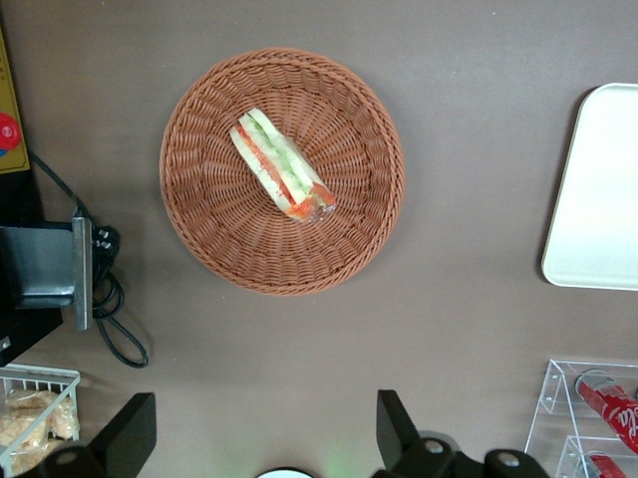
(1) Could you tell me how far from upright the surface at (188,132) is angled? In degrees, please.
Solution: 30°
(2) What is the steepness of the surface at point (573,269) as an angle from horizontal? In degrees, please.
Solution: 0°
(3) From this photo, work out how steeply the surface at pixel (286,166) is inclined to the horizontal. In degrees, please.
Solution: 44°
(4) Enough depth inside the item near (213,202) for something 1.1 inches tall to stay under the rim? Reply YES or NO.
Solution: YES
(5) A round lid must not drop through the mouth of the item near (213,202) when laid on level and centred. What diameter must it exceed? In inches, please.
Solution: 10.8 inches
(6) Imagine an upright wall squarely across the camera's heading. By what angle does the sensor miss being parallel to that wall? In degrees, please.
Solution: 74°
